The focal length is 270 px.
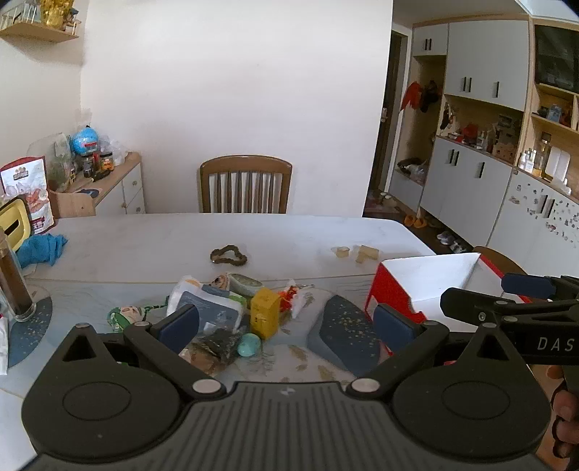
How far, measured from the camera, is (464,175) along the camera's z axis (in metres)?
2.037

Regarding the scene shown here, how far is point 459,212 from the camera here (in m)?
2.157

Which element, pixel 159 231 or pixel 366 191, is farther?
pixel 366 191

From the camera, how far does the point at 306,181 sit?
58.86 inches

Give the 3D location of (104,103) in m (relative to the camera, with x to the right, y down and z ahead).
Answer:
(-0.925, -0.703, 1.011)

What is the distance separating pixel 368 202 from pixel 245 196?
2.037 metres

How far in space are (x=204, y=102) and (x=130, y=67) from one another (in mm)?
449

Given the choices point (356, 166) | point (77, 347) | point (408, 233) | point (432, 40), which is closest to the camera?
point (77, 347)

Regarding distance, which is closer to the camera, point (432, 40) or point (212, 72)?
point (212, 72)

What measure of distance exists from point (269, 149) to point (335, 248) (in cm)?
87.5

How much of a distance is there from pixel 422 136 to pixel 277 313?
327.7cm

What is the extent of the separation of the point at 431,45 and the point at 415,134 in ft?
3.831

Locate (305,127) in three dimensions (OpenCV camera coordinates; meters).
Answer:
(0.096, -0.600, 1.336)

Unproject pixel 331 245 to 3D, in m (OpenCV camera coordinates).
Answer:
(0.111, 0.008, 0.682)

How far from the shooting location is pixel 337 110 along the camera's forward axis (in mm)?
1319

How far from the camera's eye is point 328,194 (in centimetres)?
156.7

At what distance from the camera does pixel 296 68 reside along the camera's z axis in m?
1.162

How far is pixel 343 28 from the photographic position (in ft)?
3.536

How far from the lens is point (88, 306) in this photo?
40.1cm

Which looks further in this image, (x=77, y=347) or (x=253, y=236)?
(x=253, y=236)

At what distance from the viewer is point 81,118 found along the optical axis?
3.204 ft

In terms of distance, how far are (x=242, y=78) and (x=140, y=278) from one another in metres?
1.084

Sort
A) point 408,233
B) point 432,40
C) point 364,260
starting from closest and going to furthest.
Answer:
point 364,260 < point 408,233 < point 432,40
